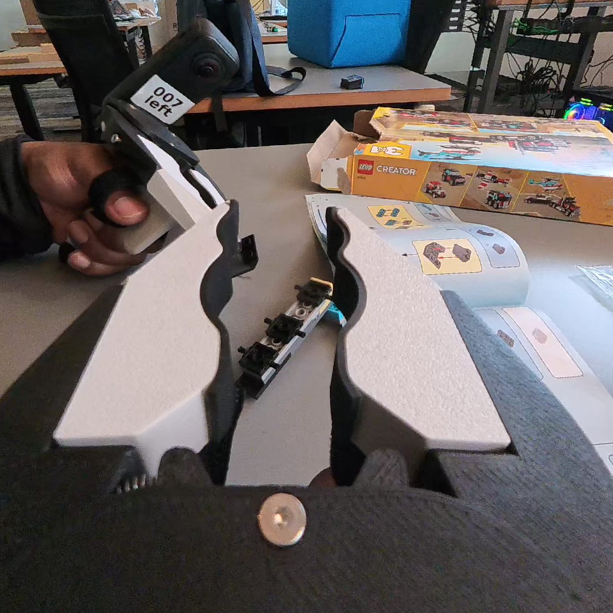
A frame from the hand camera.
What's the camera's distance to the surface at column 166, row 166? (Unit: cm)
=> 23
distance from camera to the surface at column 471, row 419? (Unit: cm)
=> 7
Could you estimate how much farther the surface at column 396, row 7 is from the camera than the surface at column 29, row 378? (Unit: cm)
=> 107
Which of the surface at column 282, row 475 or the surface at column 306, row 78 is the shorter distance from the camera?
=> surface at column 282, row 475
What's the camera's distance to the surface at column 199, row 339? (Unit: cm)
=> 8
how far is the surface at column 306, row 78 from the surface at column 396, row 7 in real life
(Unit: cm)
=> 41
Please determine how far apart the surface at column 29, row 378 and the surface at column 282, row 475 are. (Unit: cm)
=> 14
